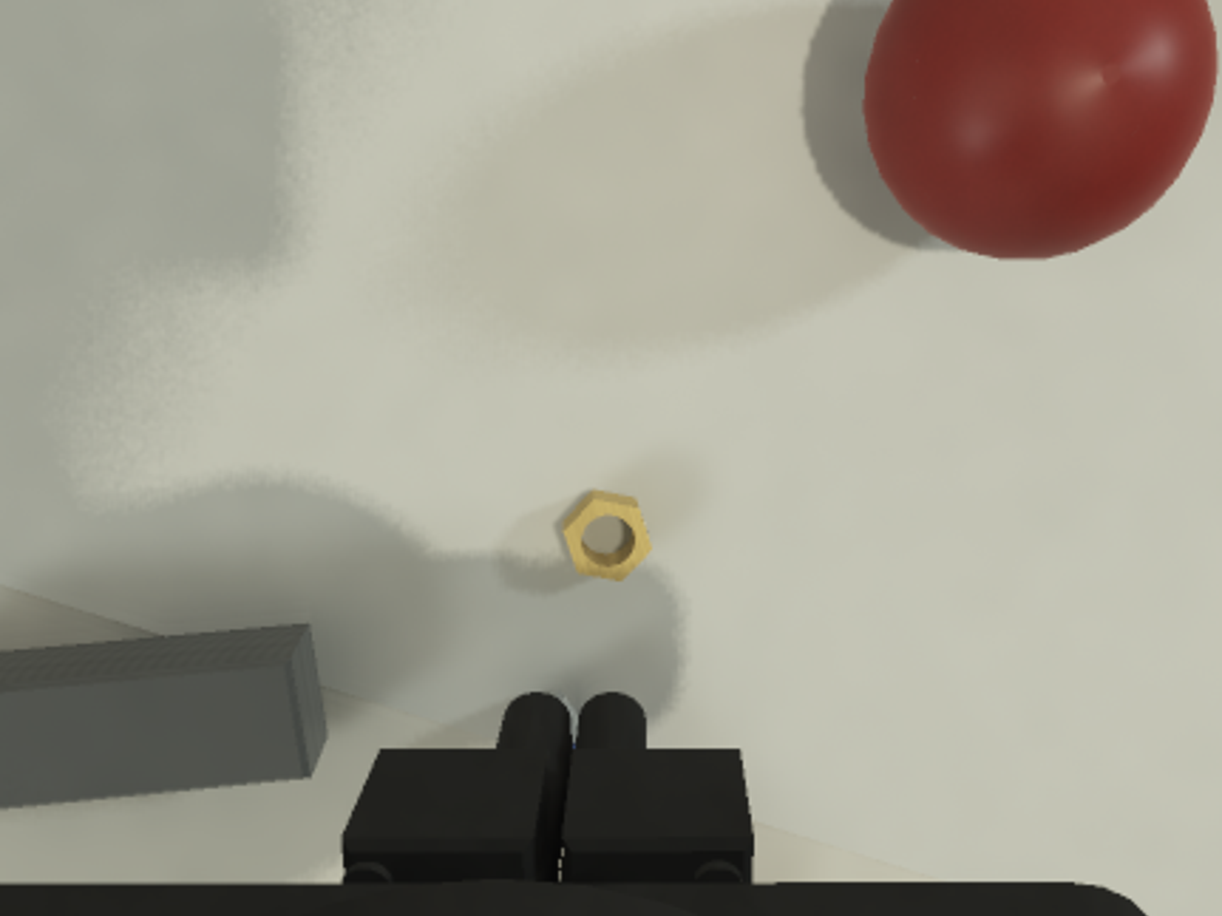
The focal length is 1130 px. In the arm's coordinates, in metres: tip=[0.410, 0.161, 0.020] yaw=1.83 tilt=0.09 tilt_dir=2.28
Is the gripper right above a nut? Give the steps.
Nut: pixel (616, 560)
Where the gripper would land: (567, 559)
Offset right in the picture ≈ 0.011 m
Offset up in the picture ≈ 0.001 m
Picture right, in the arm's axes = (cos(yaw), sin(yaw)) = (cos(1.83), sin(1.83)) = (-0.256, 0.967)
Picture up, in the arm's axes = (-sin(yaw), cos(yaw)) = (-0.967, -0.256)
Move = offset right * picture right + offset up * picture up = 0.011 * (-0.256, 0.967) + 0.001 * (-0.967, -0.256) = (-0.004, 0.010) m
Goal = tip + move = (0.410, 0.161) + (-0.004, 0.010) = (0.406, 0.171) m
Distance to move = sqrt((-0.004)^2 + 0.010^2) = 0.011 m
Lined up (within 0.02 m)? 0.011 < 0.02, so yes
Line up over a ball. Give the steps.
Ball: pixel (1041, 80)
Where the gripper would land: (567, 559)
Offset right in the picture ≈ 0.071 m
Offset up in the picture ≈ 0.091 m
Picture right, in the arm's axes = (cos(yaw), sin(yaw)) = (cos(1.83), sin(1.83)) = (-0.256, 0.967)
Picture up, in the arm's axes = (-sin(yaw), cos(yaw)) = (-0.967, -0.256)
Move = offset right * picture right + offset up * picture up = 0.071 * (-0.256, 0.967) + 0.091 * (-0.967, -0.256) = (-0.106, 0.045) m
Goal = tip + move = (0.410, 0.161) + (-0.106, 0.045) = (0.304, 0.206) m
Distance to move = sqrt((-0.106)^2 + 0.045^2) = 0.115 m
Lined up before the move (within 0.02 m)? 0.115 >= 0.02, so no
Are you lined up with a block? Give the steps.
Block: pixel (100, 721)
Where the gripper would land: (567, 559)
Offset right in the picture ≈ -0.090 m
Offset up in the picture ≈ -0.025 m
Picture right, in the arm's axes = (cos(yaw), sin(yaw)) = (cos(1.83), sin(1.83)) = (-0.256, 0.967)
Picture up, in the arm's axes = (-sin(yaw), cos(yaw)) = (-0.967, -0.256)
Move = offset right * picture right + offset up * picture up = -0.090 * (-0.256, 0.967) + (-0.025) * (-0.967, -0.256) = (0.047, -0.081) m
Goal = tip + move = (0.410, 0.161) + (0.047, -0.081) = (0.457, 0.080) m
Distance to move = sqrt(0.047^2 + (-0.081)^2) = 0.094 m
Lined up (within 0.02 m)? 0.094 >= 0.02, so no
